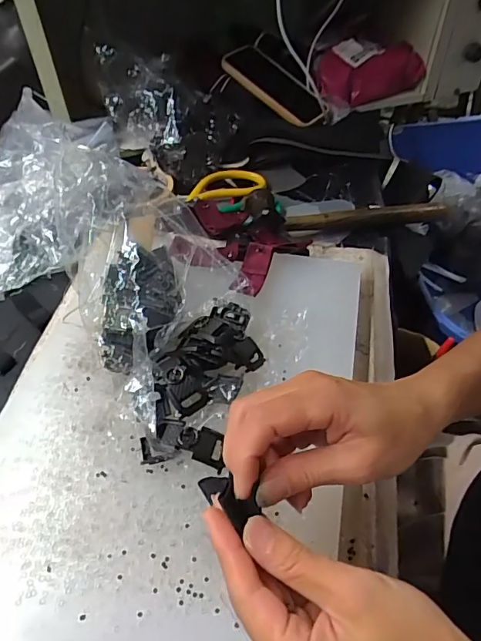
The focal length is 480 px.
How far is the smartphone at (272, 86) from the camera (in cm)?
69.7
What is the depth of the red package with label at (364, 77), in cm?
74.0
